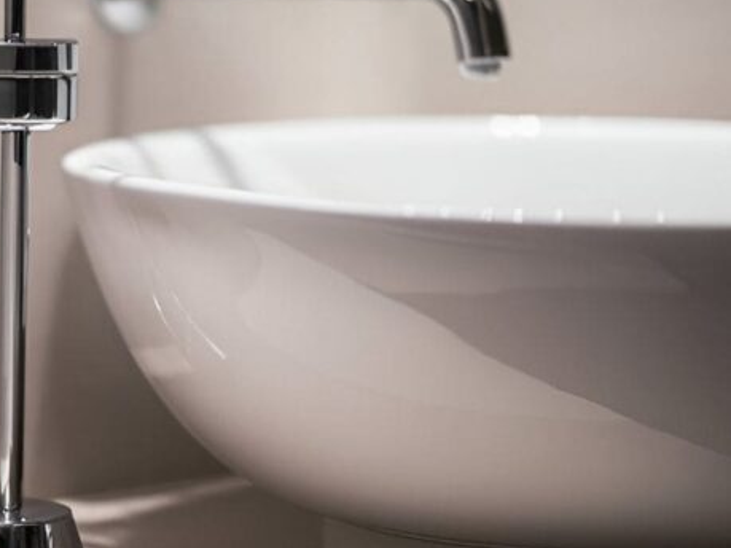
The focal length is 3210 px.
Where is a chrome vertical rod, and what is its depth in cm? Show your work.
Position in the image: (11, 319)
Edges: (8, 512), (19, 131)
Size in the image = √((19 − 8)² + (512 − 131)²) = 381 px
True size ≈ 14.1 cm
Distance from the camera = focal length × true size / size in the image = 3210 × 14.1 / 381 = 118.8 cm
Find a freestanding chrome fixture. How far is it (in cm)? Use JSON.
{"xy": [15, 102], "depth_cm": 115.5}
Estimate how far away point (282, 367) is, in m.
1.113
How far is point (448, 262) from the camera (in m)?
1.070
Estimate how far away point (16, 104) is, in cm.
115.5
